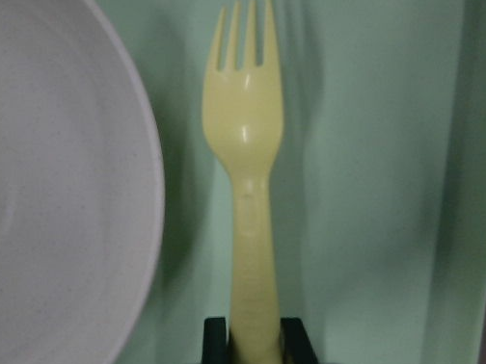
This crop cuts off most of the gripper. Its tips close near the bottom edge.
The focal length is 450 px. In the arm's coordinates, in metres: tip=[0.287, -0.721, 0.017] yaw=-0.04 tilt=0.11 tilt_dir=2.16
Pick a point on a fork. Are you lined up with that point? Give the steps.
Fork: pixel (242, 93)
Going straight down, the gripper lands at: (253, 347)
Error right in the picture: about -0.002 m
Error up in the picture: about 0.089 m
Picture right, in the arm's axes = (cos(yaw), sin(yaw)) = (cos(-0.04), sin(-0.04)) = (0.999, -0.040)
Picture up, in the arm's axes = (-sin(yaw), cos(yaw)) = (0.040, 0.999)
Move = error right * picture right + error up * picture up = -0.002 * (0.999, -0.040) + 0.089 * (0.040, 0.999) = (0.002, 0.089) m
Goal = tip + move = (0.287, -0.721) + (0.002, 0.089) = (0.289, -0.632) m
Length of the move = sqrt(0.002^2 + 0.089^2) = 0.089 m
Lined up (within 0.02 m)? 0.089 >= 0.02, so no
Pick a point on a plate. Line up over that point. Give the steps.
Plate: pixel (49, 208)
Going straight down, the gripper lands at: (253, 347)
Error right in the picture: about -0.079 m
Error up in the picture: about 0.051 m
Picture right, in the arm's axes = (cos(yaw), sin(yaw)) = (cos(-0.04), sin(-0.04)) = (0.999, -0.040)
Picture up, in the arm's axes = (-sin(yaw), cos(yaw)) = (0.040, 0.999)
Move = error right * picture right + error up * picture up = -0.079 * (0.999, -0.040) + 0.051 * (0.040, 0.999) = (-0.077, 0.054) m
Goal = tip + move = (0.287, -0.721) + (-0.077, 0.054) = (0.210, -0.667) m
Length of the move = sqrt((-0.077)^2 + 0.054^2) = 0.094 m
Already lined up (within 0.02 m)? 0.094 >= 0.02, so no
